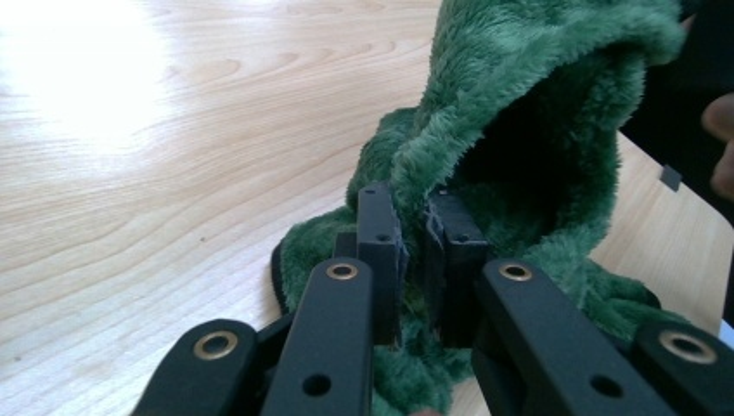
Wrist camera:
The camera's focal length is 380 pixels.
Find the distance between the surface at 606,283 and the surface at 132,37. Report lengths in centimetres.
32.9
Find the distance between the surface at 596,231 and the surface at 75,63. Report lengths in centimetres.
26.2
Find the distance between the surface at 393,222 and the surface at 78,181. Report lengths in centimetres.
15.5
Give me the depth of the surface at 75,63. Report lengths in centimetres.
20.4
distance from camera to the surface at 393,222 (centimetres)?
8.9
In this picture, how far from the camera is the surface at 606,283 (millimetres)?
226
